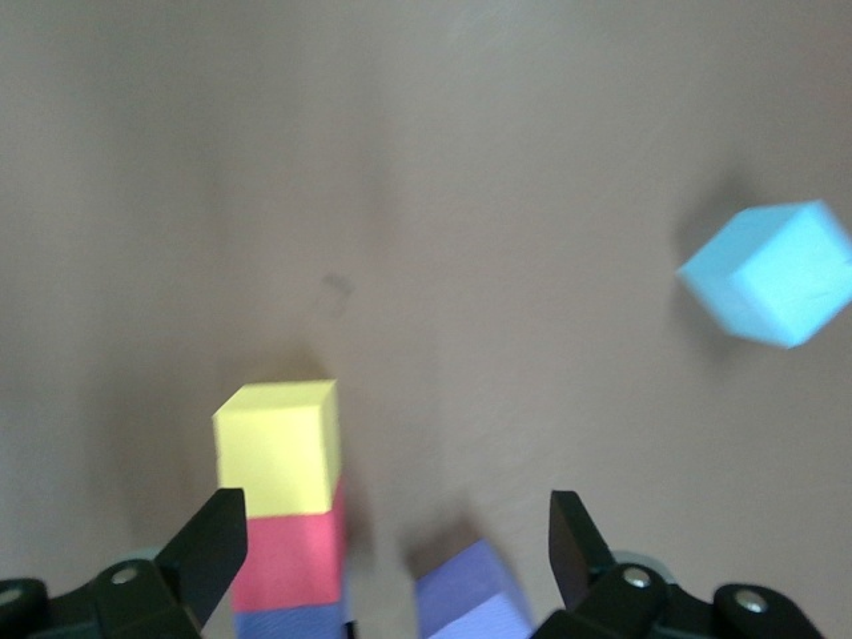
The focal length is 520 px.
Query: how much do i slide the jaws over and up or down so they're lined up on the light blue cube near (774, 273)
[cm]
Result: 20.4 to the right / 8.0 up
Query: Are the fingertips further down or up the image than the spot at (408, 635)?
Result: up
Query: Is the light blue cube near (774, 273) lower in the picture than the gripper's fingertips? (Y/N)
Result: N
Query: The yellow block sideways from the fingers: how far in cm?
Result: 7.3 to the left
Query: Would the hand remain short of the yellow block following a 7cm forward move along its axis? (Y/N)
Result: Y
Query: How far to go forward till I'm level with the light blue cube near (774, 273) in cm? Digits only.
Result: 13.2
